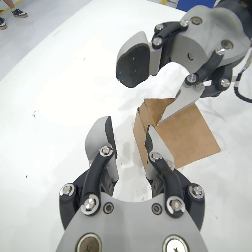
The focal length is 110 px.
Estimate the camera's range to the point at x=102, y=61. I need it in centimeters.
Around 29.0 centimeters.

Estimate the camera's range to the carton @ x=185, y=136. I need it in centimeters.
Around 12.1 centimeters.

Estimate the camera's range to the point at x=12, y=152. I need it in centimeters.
Around 19.4 centimeters.

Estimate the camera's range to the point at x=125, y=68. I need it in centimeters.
Around 11.6 centimeters.

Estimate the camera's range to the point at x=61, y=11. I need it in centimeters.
Around 162.4 centimeters.

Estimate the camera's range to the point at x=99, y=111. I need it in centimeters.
Around 23.5 centimeters.

